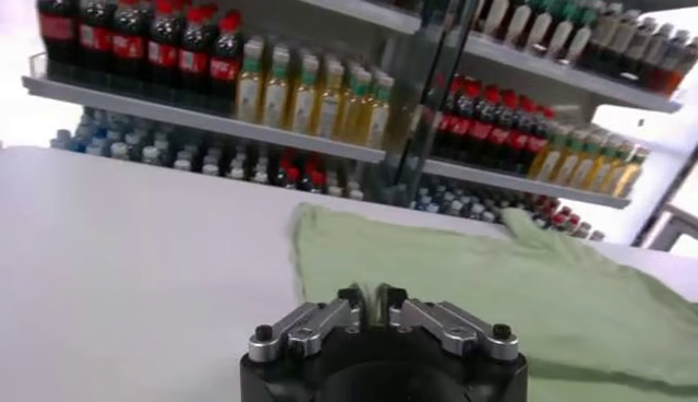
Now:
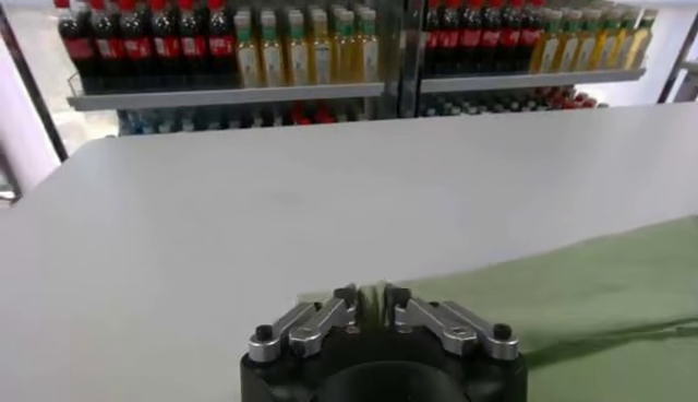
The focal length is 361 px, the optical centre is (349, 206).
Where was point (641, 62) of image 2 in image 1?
[628, 194]
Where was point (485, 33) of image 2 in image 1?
[495, 129]
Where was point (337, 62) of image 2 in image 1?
[342, 119]
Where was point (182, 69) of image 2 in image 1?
[172, 82]
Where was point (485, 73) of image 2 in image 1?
[486, 168]
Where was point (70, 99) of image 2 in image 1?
[26, 79]
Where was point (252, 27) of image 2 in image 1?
[261, 60]
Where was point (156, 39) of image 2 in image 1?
[151, 43]
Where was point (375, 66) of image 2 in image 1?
[381, 133]
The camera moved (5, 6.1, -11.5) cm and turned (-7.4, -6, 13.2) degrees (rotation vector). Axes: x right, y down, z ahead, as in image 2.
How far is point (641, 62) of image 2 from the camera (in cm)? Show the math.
Match in image 1: (628, 194)
Lens distortion: small
With the camera's turn undone = (628, 194) rotated by (7.4, 6, -13.2) degrees = (685, 67)
Shift in x = 685 − 641 = 44 px
Pixels from centre = 685 − 349 = 336 px
Depth = (focal length × move right − pixels from centre × move ahead) ÷ shift = (361 × 5 − 336 × (-11.5)) ÷ 44 = (1805 − (-3864)) ÷ 44 = 5669 ÷ 44 = 128.8 cm
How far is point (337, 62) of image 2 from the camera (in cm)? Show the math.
Match in image 1: (342, 119)
Lens distortion: small
With the camera's turn undone = (342, 119) rotated by (7.4, 6, -13.2) degrees = (354, 68)
Shift in x = 354 − 337 = 17 px
Pixels from centre = 354 − 349 = 5 px
Depth = (focal length × move right − pixels from centre × move ahead) ÷ shift = (361 × 5 − 5 × (-11.5)) ÷ 17 = (1805 − (-57.5)) ÷ 17 = 1862.5 ÷ 17 = 109.6 cm
